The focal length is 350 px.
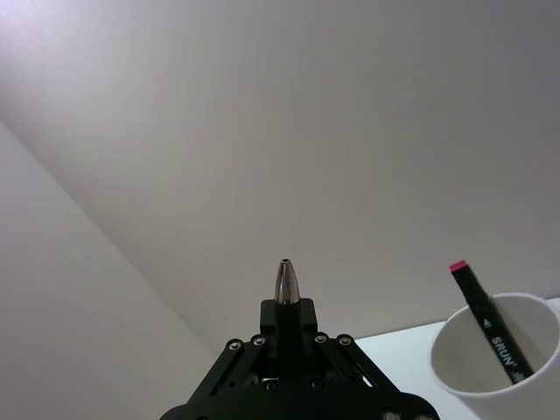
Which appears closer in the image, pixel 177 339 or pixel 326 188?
pixel 326 188

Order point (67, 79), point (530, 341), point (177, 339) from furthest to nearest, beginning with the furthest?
point (177, 339) > point (67, 79) > point (530, 341)

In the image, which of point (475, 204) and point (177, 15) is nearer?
point (475, 204)

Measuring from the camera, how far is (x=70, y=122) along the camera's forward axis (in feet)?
2.091

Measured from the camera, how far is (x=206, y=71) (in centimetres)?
42.7

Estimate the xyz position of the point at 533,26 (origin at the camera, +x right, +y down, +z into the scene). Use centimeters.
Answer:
(19.3, -13.9, 25.8)

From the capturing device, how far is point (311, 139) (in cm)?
40.9

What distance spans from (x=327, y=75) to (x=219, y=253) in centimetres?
38.4

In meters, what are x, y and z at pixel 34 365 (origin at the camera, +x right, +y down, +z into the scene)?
(-0.421, 0.269, 0.591)

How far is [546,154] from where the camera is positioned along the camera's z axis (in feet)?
0.976

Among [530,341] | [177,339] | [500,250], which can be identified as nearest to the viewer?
[530,341]

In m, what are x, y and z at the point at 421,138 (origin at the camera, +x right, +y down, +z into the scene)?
(0.144, -0.072, 0.344)

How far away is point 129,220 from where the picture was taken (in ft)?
2.396

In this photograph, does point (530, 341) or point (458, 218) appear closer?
point (530, 341)

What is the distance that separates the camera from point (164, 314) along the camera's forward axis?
0.768 meters

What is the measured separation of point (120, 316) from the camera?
2.327ft

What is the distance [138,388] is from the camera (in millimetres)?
678

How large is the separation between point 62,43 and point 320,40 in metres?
0.432

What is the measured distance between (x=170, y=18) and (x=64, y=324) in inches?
22.42

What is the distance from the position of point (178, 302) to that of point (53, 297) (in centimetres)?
26.8

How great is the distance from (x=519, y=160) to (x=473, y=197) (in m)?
0.054

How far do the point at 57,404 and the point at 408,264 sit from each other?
62.6cm

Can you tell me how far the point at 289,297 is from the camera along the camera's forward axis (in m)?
0.150
